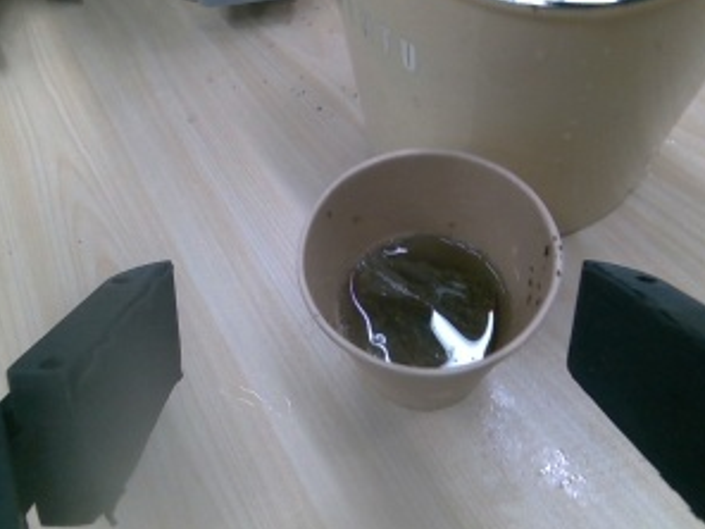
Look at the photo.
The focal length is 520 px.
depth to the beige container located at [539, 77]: 5.7 inches
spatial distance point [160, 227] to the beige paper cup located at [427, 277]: 5.9 inches
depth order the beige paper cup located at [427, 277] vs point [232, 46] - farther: point [232, 46]
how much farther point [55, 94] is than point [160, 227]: 2.5 inches
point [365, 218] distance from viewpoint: 7.1 inches
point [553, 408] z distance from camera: 8.0 inches
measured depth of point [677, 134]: 10.1 inches
